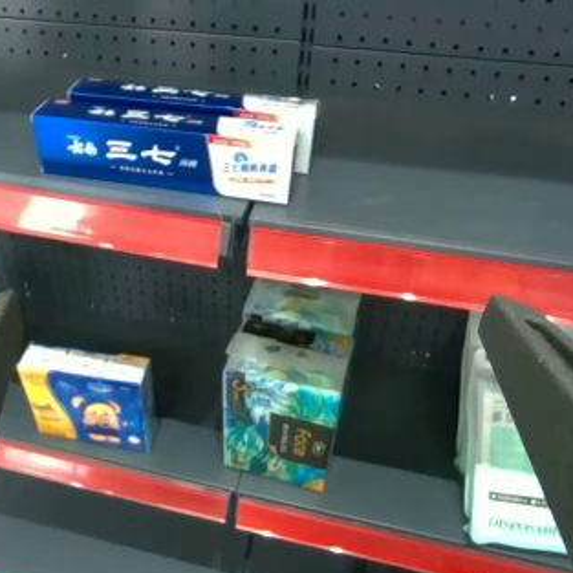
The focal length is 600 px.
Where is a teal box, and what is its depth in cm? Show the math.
Position in the image: (281, 378)
Edge pixels: (224, 399), (337, 423)
Apparent size = sqrt((337 - 224)^2 + (423 - 399)^2) = 116 px
Actual size ≈ 12.9 cm
Distance from the camera = focal length * actual size / apparent size = 600 * 12.9 / 116 = 66.7 cm
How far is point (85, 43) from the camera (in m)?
0.727
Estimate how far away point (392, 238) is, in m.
0.468
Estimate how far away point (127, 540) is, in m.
1.097
